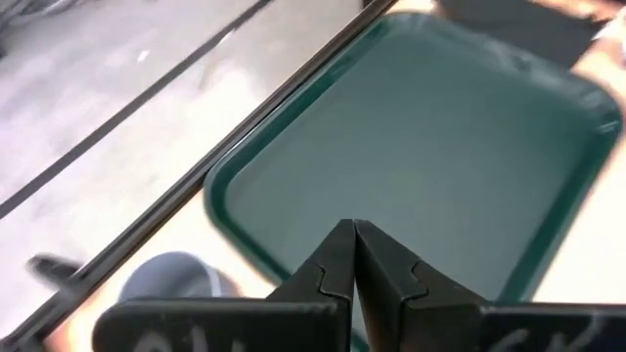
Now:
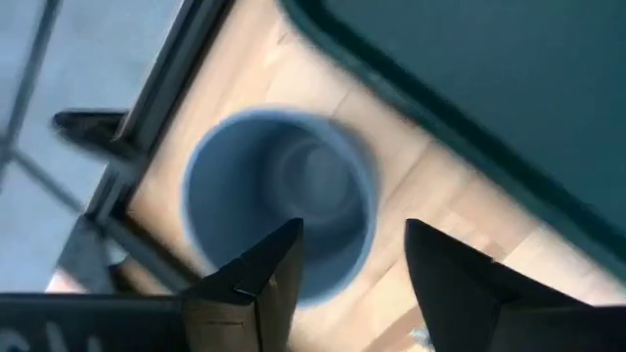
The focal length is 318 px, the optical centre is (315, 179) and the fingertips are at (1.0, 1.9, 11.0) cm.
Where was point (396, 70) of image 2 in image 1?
[253, 244]
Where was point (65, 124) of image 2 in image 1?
[40, 260]
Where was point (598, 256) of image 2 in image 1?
out of view
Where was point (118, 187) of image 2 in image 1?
[54, 312]
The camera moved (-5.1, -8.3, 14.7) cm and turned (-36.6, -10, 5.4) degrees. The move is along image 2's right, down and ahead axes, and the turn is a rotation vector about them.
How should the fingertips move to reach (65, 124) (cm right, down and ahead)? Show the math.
Same point in image 1: (40, 260)
Lens distortion: small
Corrected for the turn = (40, 260) rotated by (36.6, 10, -5.4) degrees = (119, 73)
Shift in x = 119 - 65 = 54 px
Pixels from centre = 119 - 315 = -196 px
Depth = (focal length * move right - pixels from centre * move ahead) / shift = (318 * (-5.1) - (-196) * 14.7) / 54 = (-1621.8 - (-2881.2)) / 54 = 1259.4 / 54 = 23.3 cm
Right of the camera: about -18.7 cm
Down from the camera: about -4.1 cm
From the fingertips = (right, down, depth) - fingertips = (-18.7, -4.1, 23.3) - (1.0, 1.9, 11.0) = (-19.7, -6.0, 12.3) cm
Would closing now pinch that exact spot? no
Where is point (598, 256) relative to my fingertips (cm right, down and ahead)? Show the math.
Same point in image 1: out of view, so can't triangulate
Depth by eye: about 17.4 cm
Right of the camera: about 15.7 cm
Down from the camera: about 4.3 cm
From the fingertips = (right, down, depth) - fingertips = (15.7, 4.3, 17.4) - (1.0, 1.9, 11.0) = (14.7, 2.4, 6.4) cm
Would closing now pinch that exact spot? no
